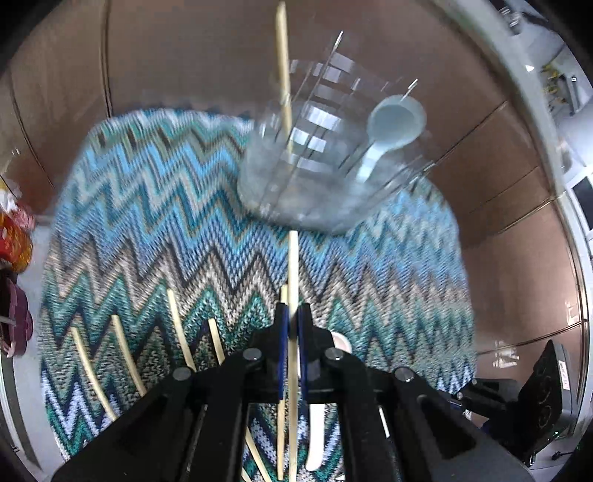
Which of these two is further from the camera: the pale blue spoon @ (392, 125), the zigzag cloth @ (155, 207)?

the zigzag cloth

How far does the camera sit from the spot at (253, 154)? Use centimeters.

about 15.6 centimetres

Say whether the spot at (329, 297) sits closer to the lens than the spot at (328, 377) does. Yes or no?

no

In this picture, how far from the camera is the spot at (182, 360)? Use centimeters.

about 15.1 centimetres

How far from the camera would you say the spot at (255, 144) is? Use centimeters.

about 14.9 centimetres

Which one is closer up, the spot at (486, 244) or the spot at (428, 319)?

the spot at (428, 319)

